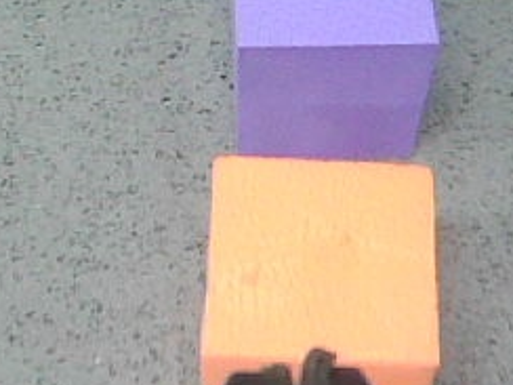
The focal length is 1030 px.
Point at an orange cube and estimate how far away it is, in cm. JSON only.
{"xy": [322, 247], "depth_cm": 26.5}
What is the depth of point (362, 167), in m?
0.279
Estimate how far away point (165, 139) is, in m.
0.358
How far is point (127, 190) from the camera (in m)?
0.346
